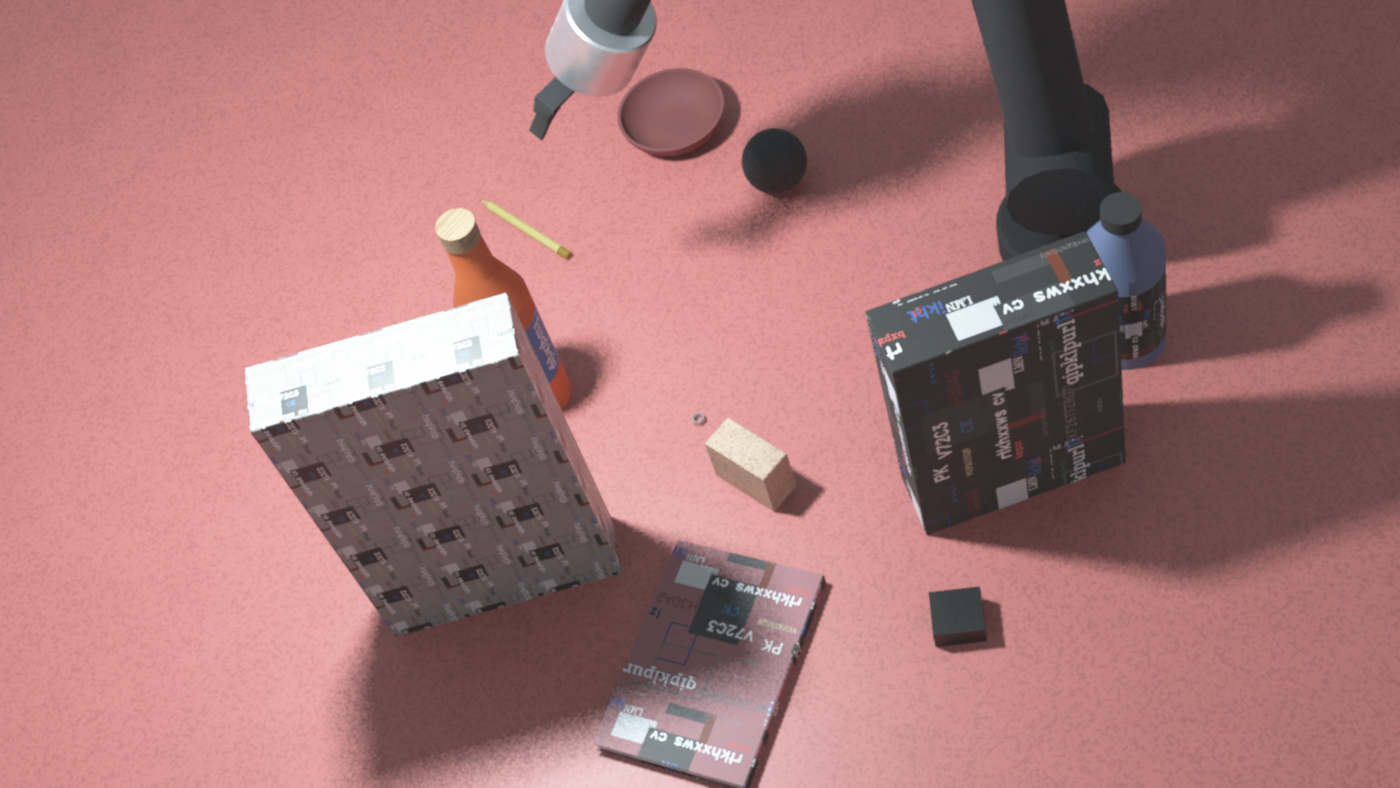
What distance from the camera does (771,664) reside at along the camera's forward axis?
4.882 ft

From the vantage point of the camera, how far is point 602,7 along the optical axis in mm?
1423

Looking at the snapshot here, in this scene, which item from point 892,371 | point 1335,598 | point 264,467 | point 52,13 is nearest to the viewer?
point 892,371

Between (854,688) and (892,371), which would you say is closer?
(892,371)

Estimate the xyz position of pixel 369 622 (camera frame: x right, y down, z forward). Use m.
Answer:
(-0.261, 0.181, 1.591)

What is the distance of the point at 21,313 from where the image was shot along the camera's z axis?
1848 mm

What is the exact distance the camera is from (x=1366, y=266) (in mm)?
1591

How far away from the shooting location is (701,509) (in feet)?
5.211

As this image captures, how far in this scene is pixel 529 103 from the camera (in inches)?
73.54

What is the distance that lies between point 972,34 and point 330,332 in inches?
24.82

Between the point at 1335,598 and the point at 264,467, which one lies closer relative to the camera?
the point at 1335,598

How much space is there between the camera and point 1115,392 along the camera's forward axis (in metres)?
1.452

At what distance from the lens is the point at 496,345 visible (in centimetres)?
133.0

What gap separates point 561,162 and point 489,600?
45.2 centimetres

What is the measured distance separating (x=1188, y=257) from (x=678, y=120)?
0.474 metres

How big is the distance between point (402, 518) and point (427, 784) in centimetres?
21.0

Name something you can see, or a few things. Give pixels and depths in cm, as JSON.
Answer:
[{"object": "box", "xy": [751, 464], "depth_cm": 154.3}, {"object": "bottle", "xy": [1134, 276], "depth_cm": 148.5}]

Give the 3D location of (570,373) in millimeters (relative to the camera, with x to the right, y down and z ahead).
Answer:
(-109, -17, 1687)
